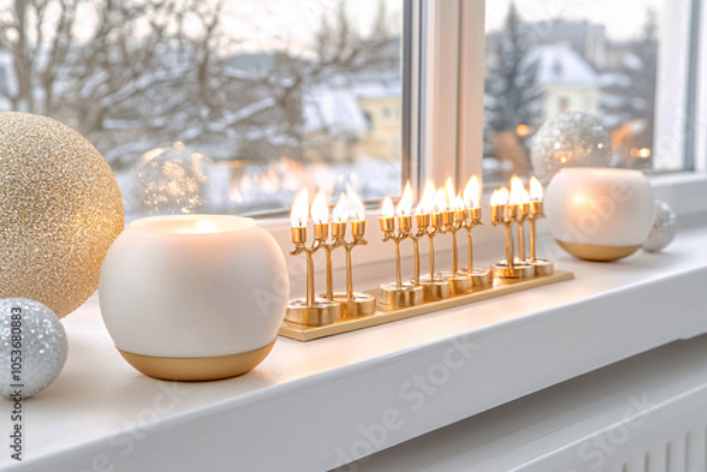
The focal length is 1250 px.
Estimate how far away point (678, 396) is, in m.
1.076
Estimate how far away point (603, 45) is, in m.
1.532
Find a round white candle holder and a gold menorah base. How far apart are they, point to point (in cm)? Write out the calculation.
Round white candle holder: pixel (194, 296), depth: about 76.7 cm
Gold menorah base: pixel (419, 310), depth: about 95.6 cm
Difference across the image: about 15.0 cm
Depth difference = 95.6 - 76.7 = 18.9 cm
Total distance = sqrt(difference across the image^2 + depth difference^2) = sqrt(15.0^2 + 18.9^2) = 24.1 cm
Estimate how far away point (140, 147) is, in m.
1.072
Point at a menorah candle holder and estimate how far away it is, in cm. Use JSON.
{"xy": [313, 303], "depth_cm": 91.3}
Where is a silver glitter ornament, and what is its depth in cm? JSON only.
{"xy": [570, 144], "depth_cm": 122.6}
